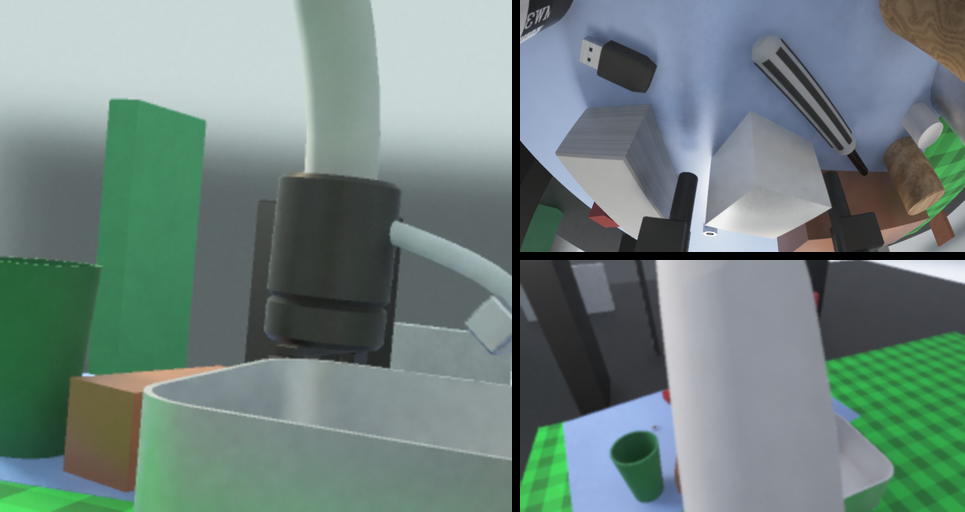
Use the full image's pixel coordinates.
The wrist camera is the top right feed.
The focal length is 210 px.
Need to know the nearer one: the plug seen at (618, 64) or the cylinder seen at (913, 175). the plug
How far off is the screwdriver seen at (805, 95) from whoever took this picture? approximately 0.081 m
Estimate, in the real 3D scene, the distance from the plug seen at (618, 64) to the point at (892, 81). approximately 0.131 m
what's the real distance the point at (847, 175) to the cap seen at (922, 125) approximately 0.064 m
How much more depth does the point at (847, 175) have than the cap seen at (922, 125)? approximately 0.045 m
